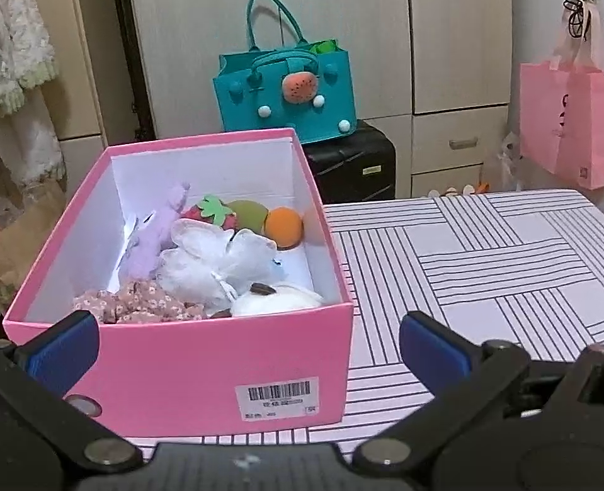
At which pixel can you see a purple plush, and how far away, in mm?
(153, 231), 425 mm

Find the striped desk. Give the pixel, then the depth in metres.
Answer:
(521,257), 0.450 metres

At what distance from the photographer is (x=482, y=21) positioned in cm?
115.0

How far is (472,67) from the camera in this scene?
4.002 ft

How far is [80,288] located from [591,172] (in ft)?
3.289

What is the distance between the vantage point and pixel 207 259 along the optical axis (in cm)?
35.5

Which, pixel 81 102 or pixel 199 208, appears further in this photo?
pixel 81 102

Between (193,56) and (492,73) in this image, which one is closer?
(193,56)

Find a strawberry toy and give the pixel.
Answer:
(208, 209)

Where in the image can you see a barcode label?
(279,393)

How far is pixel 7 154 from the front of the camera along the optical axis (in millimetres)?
1054

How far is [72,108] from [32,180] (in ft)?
0.766

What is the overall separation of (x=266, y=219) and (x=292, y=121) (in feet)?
1.898

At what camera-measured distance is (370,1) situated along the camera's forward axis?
1.067m

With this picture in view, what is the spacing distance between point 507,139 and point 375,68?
0.484 m

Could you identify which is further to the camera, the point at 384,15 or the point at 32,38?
the point at 384,15

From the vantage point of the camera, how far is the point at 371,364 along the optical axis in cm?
35.0

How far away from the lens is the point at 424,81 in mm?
1214

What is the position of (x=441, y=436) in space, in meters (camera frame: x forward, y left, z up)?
(0.066, -0.022, -0.029)

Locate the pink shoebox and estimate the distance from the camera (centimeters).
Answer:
(220, 364), 25.5 centimeters

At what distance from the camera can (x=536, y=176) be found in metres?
1.192

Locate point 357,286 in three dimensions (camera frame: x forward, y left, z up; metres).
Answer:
(0.430, -0.051, -0.038)

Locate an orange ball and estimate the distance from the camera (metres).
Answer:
(284, 226), 0.471 metres
